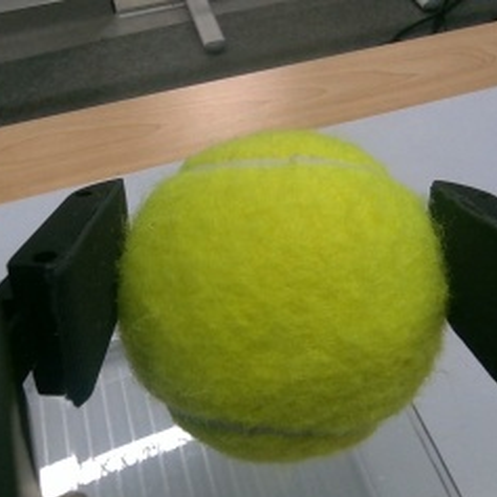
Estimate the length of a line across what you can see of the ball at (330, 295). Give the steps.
True size ≈ 7.0 cm
Edges: (118, 295), (447, 295)
Apparent size = 447 − 118 = 329 px
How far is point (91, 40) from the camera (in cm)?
149.0
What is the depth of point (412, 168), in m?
0.317
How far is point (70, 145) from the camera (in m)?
0.355
